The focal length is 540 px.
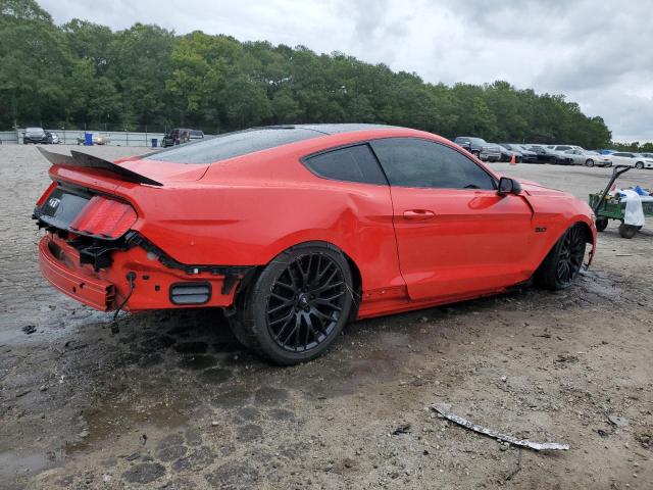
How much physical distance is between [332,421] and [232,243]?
1049mm

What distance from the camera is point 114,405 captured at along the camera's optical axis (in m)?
2.75

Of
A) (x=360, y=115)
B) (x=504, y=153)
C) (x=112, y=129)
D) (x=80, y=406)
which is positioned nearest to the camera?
(x=80, y=406)

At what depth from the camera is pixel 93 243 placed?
281 centimetres

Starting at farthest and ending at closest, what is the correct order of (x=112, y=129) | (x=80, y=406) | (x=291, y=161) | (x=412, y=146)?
1. (x=112, y=129)
2. (x=412, y=146)
3. (x=291, y=161)
4. (x=80, y=406)

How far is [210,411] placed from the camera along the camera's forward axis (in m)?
2.73

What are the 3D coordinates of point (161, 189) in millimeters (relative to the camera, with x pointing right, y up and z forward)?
(-839, 283, 2732)

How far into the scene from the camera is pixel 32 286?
4660mm

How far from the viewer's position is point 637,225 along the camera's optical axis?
8.30m

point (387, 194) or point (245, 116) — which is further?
point (245, 116)

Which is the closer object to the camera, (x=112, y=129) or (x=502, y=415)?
(x=502, y=415)

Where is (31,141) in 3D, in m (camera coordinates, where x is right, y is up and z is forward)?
(-22.61, 7.93, 41.06)

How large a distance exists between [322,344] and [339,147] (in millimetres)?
1276

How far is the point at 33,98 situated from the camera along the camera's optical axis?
57.0 meters

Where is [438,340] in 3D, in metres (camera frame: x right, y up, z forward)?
(0.79, -0.67, 3.79)

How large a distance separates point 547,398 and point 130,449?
222cm

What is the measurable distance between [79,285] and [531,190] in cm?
367

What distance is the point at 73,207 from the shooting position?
3049mm

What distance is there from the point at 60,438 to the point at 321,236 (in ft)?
5.51

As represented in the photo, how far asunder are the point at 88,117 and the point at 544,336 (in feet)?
218

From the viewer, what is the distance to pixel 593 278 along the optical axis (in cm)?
576

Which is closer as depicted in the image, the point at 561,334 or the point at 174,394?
the point at 174,394

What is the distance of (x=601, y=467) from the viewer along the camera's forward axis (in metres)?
2.46
